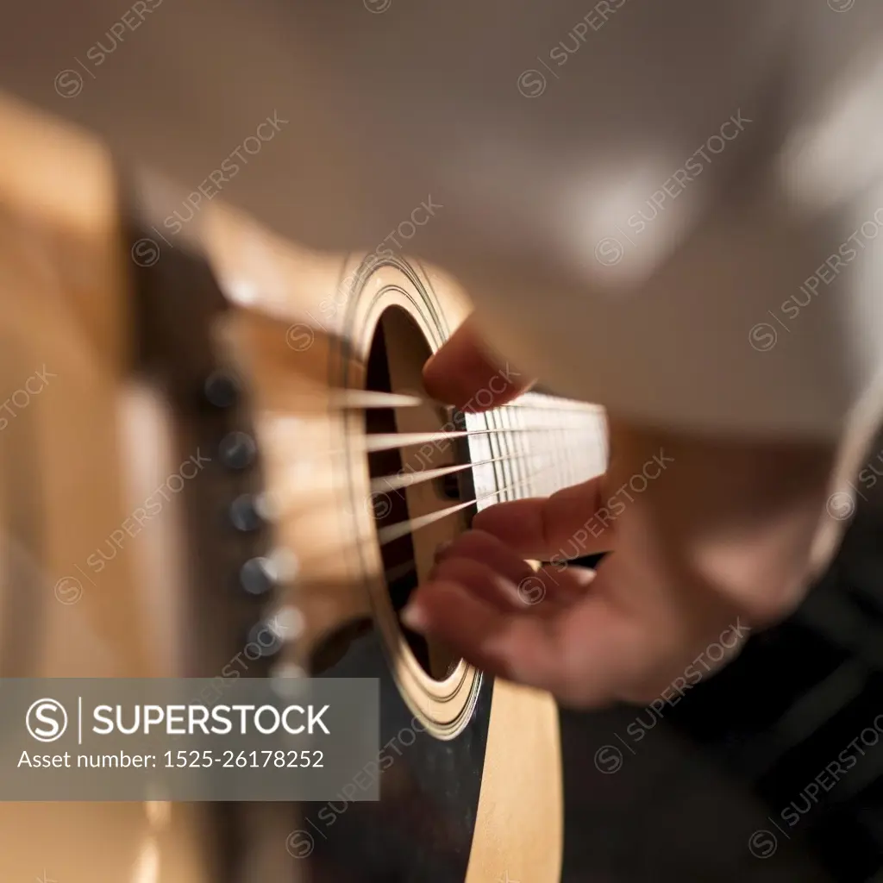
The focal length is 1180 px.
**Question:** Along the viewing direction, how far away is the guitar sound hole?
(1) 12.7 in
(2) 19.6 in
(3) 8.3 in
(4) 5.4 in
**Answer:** 1

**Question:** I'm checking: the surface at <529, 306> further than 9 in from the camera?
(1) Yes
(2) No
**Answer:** 1

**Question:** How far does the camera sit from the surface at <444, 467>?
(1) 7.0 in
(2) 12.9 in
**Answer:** 2

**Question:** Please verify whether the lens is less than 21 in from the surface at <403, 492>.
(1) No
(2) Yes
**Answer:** 2

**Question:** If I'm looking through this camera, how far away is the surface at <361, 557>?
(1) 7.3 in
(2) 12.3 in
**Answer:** 2

